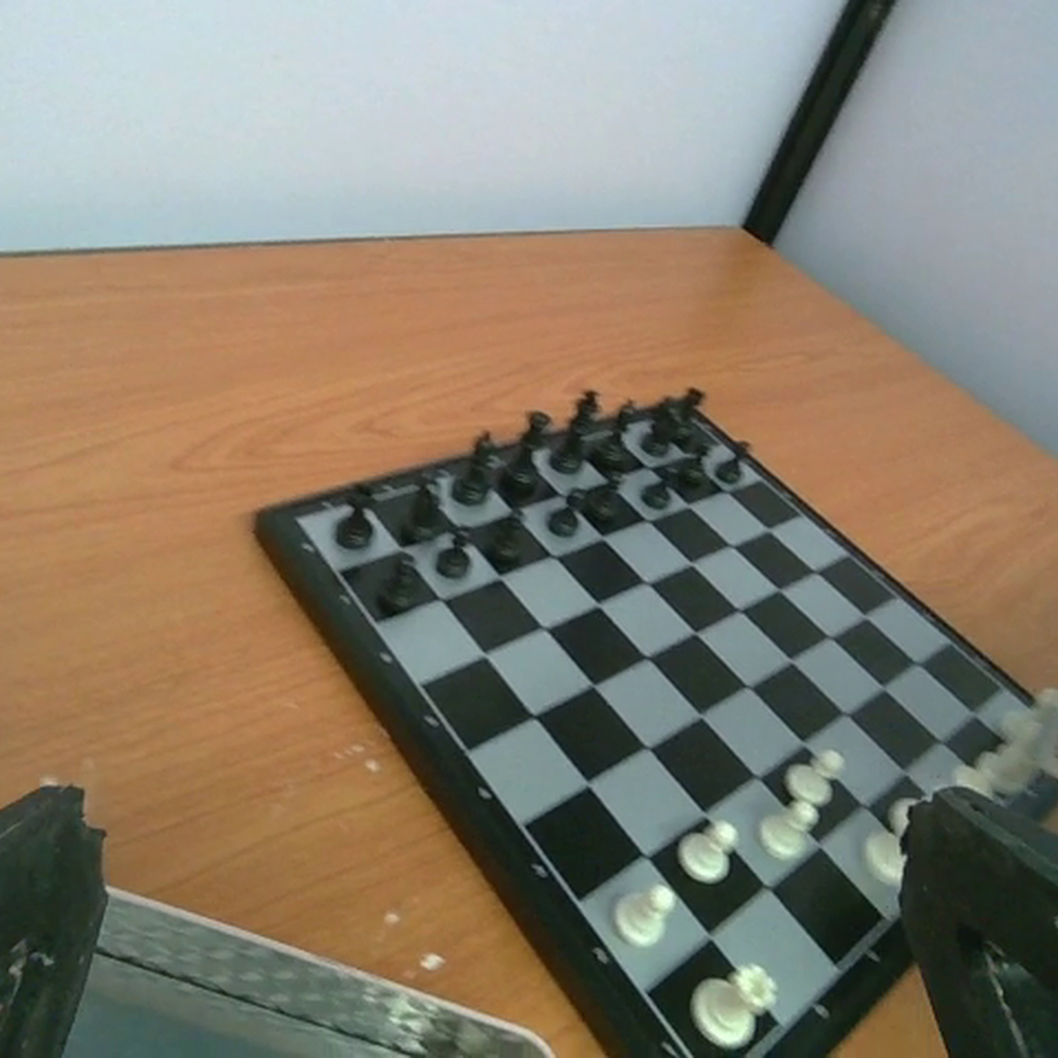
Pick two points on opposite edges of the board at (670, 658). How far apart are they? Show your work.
Actual span ≈ 26.6 cm
Endpoints: (534, 460), (892, 982)
Apparent span = √((892 - 534)² + (982 - 460)²) = 633 px
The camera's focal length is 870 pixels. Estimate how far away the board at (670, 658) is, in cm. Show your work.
Depth = focal length · actual span / apparent span = 870 · 26.6 / 633 = 36.6 cm
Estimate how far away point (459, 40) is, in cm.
57.5
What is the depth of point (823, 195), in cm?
82.3
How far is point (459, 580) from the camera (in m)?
0.369
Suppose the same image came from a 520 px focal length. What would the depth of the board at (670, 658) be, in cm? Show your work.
Depth = focal length · actual span / apparent span = 520 · 26.6 / 633 = 21.9 cm
